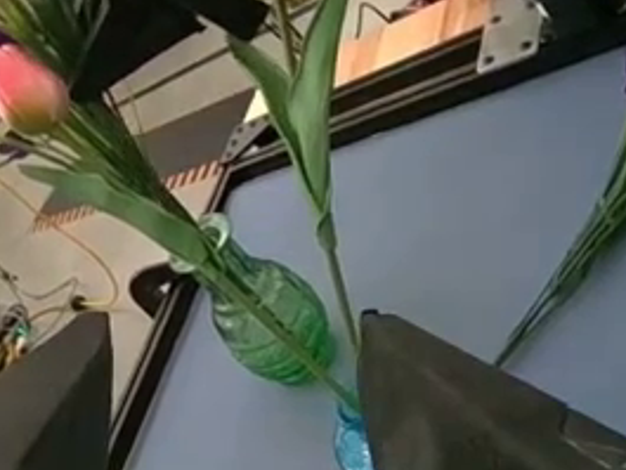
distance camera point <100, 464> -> That's 0.093 m.
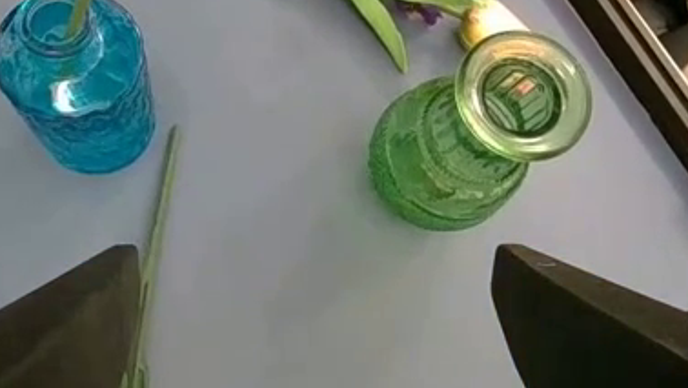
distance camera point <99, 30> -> That's 0.228 m.
